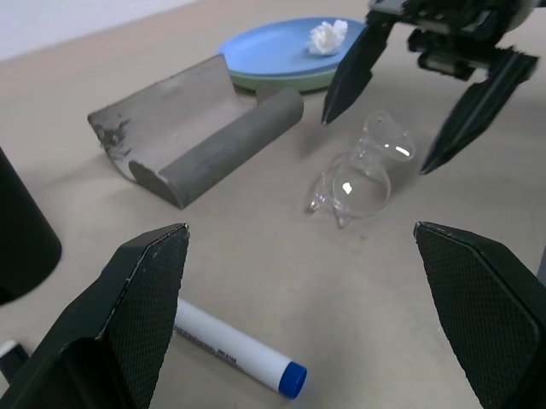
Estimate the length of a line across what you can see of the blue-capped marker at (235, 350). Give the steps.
Real size ≈ 1.4 cm
Opposite edges: (229, 362), (246, 334)
Size in the image = √((246 − 229)² + (362 − 334)²) = 33 px
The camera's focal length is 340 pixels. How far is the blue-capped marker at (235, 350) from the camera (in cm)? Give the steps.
Depth = focal length × real size / size in the image = 340 × 1.4 / 33 = 14.4 cm
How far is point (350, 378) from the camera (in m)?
0.142
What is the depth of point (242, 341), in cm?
15.1
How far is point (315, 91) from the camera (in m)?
0.360
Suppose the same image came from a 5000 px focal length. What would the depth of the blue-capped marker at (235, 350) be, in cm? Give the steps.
Depth = focal length × real size / size in the image = 5000 × 1.4 / 33 = 212.1 cm
